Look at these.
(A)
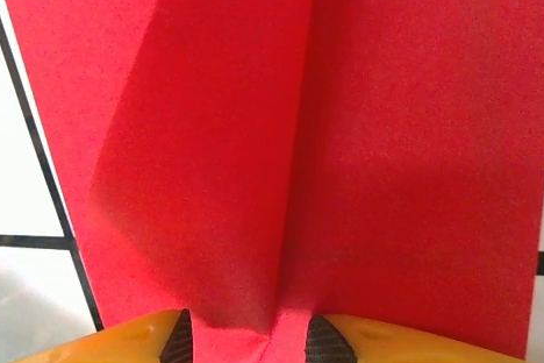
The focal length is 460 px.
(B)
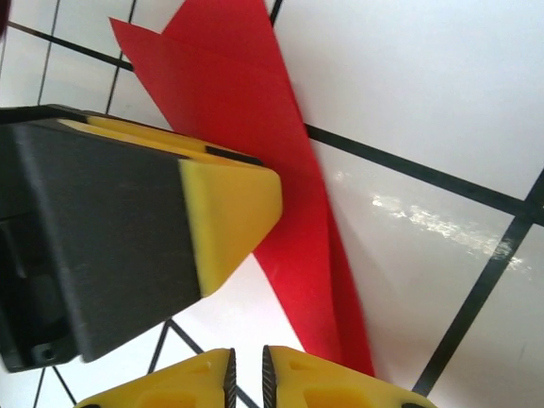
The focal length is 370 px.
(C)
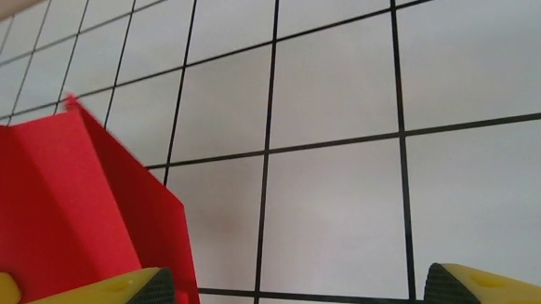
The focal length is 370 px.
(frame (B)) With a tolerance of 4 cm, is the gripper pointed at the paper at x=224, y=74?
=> no
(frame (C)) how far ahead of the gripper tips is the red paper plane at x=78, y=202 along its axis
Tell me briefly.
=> 6.4 cm more.
